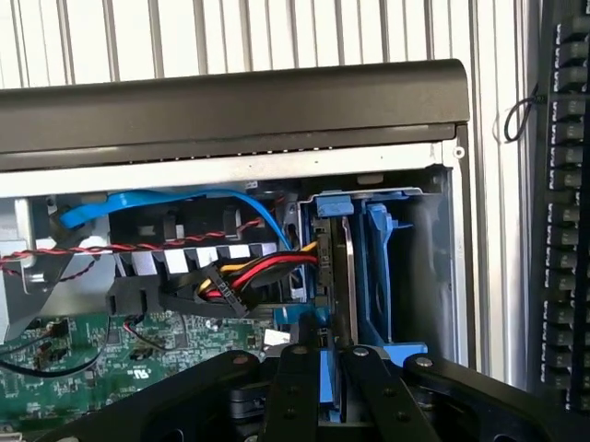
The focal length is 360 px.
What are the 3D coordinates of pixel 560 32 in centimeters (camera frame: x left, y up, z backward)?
(-21.9, 15.9, -29.6)

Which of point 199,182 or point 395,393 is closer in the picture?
point 395,393

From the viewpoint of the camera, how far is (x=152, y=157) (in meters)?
0.157

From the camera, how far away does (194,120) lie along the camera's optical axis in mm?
155

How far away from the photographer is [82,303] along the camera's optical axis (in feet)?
1.067

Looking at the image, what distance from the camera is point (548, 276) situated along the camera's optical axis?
0.313 metres

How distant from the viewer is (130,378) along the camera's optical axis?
0.320 metres

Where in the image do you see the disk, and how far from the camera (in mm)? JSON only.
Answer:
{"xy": [343, 276], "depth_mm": 180}

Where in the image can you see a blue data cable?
(147,198)

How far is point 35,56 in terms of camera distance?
1.051 feet

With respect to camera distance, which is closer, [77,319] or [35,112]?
[35,112]

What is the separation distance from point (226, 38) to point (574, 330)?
0.399 meters

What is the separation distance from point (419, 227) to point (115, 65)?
11.74 inches

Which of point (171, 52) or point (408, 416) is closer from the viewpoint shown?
point (408, 416)

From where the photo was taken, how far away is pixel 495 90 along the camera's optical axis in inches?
12.94

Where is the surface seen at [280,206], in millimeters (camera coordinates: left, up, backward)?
(9, 11, -227)

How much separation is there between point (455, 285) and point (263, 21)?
0.931 feet

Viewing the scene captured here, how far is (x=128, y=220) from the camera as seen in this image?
228mm

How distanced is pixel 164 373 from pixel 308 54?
314 millimetres
